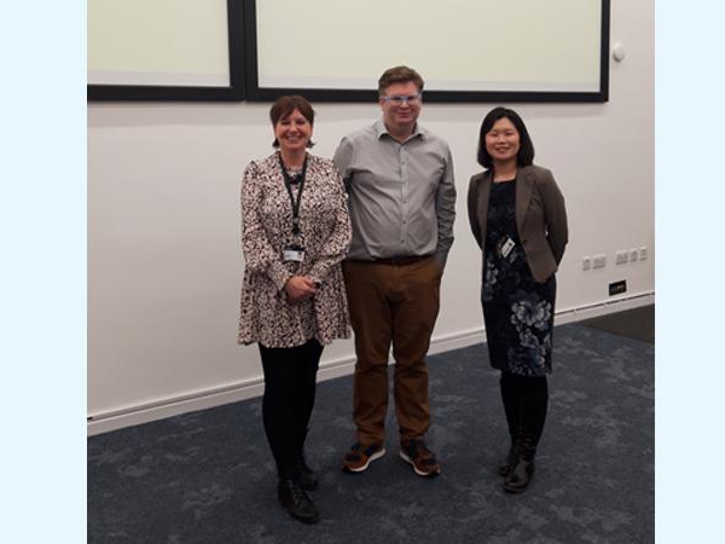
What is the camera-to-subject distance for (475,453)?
293 centimetres

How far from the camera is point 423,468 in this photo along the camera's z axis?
8.94 ft

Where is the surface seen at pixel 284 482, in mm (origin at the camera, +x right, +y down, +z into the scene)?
(-278, 752, 2488)

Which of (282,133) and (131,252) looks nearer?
(282,133)

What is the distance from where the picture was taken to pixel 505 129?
8.06 feet

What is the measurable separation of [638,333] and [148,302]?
3.18m

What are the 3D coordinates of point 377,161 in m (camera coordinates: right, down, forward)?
(0.06, -0.41, 2.60)

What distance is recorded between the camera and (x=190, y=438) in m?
3.18

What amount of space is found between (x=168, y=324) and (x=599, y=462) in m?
2.07

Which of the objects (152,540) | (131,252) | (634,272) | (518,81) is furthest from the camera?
(634,272)

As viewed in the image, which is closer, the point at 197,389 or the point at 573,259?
the point at 197,389

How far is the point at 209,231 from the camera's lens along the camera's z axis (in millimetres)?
3472

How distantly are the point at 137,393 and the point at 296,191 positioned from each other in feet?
5.22

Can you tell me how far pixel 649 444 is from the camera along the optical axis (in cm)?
301

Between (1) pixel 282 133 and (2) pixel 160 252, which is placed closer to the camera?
(1) pixel 282 133

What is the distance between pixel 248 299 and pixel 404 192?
0.70m

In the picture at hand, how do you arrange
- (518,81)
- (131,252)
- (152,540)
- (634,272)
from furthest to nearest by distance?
1. (634,272)
2. (518,81)
3. (131,252)
4. (152,540)

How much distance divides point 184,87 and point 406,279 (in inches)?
58.3

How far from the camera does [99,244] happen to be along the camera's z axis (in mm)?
3196

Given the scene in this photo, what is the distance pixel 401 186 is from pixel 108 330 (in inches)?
63.1

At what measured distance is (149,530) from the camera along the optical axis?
7.87ft

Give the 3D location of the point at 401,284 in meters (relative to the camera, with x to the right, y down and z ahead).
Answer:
(0.15, 0.05, 2.64)

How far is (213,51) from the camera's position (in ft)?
10.9
